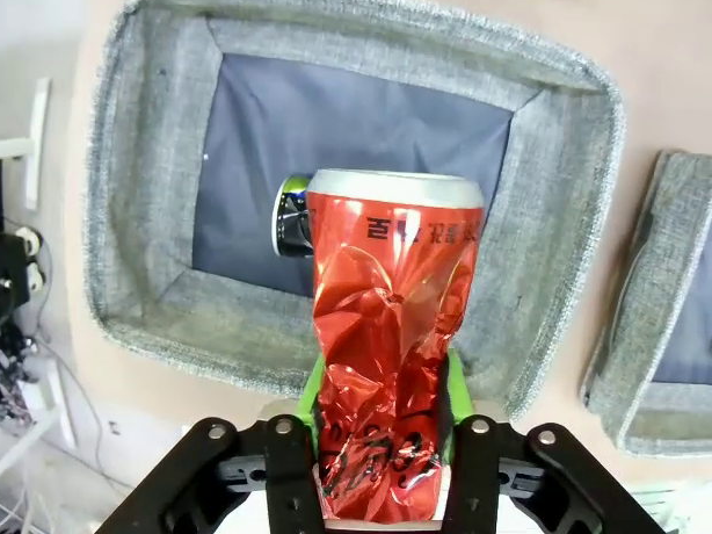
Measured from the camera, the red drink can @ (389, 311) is 11 cm away.
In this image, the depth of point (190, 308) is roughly 30 cm.
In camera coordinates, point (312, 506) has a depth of 8 cm.
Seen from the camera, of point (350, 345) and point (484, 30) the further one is point (484, 30).
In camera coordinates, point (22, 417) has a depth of 158 cm.
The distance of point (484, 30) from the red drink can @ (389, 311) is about 15 cm.
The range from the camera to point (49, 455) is 163 cm.
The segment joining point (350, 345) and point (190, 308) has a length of 23 cm.
